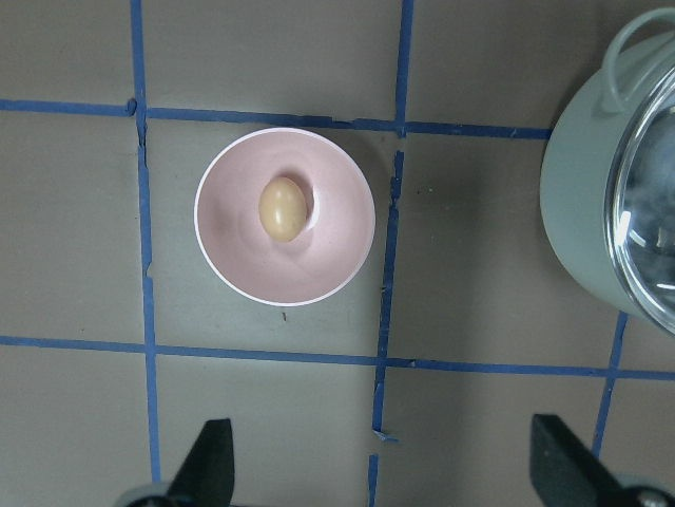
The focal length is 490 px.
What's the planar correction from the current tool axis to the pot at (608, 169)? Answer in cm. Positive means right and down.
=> 16.7, -9.5
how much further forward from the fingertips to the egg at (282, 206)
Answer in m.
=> 0.280
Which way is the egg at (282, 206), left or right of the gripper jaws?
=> left
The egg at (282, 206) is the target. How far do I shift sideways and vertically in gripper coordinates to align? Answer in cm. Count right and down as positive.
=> -6.6, -6.9
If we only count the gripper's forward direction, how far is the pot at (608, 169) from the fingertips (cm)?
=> 18.3
